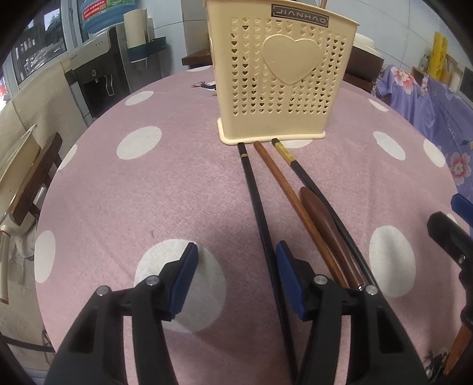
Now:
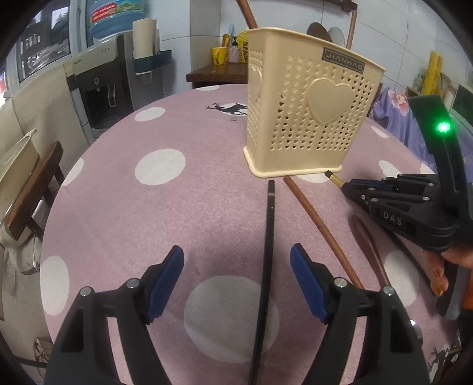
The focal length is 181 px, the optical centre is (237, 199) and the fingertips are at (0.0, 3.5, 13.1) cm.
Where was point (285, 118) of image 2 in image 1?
[242, 80]
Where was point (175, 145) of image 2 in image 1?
[155, 122]
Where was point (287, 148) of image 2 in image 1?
[253, 112]
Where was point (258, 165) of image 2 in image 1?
[226, 132]
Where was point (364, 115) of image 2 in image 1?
[340, 74]
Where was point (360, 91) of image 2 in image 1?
[329, 47]
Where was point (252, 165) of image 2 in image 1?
[222, 134]
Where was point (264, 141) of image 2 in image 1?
[225, 106]
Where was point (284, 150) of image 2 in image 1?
[250, 114]
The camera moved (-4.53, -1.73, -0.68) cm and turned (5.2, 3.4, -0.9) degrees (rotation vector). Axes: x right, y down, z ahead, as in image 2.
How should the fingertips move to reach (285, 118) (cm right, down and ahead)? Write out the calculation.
Same point in image 1: (242, 80)
Lens distortion: large, but it has little effect on this depth
With the camera's turn undone = (242, 80) rotated by (-5.2, -3.4, 0.9) degrees = (233, 102)
Disparity in x = 233 - 285 = -52 px
Pixels from centre = 233 - 237 = -4 px
Depth = (focal length * move right - pixels from centre * move ahead) / disparity = (181 * (-4.53) - (-4) * (-0.68)) / (-52) = (-819.93 - 2.72) / (-52) = -822.65 / (-52) = 15.8 cm
Right of the camera ≈ 4.6 cm
Down from the camera ≈ -7.8 cm
From the fingertips = (right, down, depth) - fingertips = (4.6, -7.8, 15.8) - (0.0, 3.5, 13.1) = (4.6, -11.3, 2.7) cm
Between the fingers? no
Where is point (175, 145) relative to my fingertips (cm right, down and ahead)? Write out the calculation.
Same point in image 1: (155, 122)
Lens distortion: too large to triangulate
Depth ≈ 24.1 cm
Right of the camera ≈ -8.8 cm
Down from the camera ≈ -7.7 cm
From the fingertips = (right, down, depth) - fingertips = (-8.8, -7.7, 24.1) - (0.0, 3.5, 13.1) = (-8.8, -11.2, 11.0) cm
Between the fingers? no
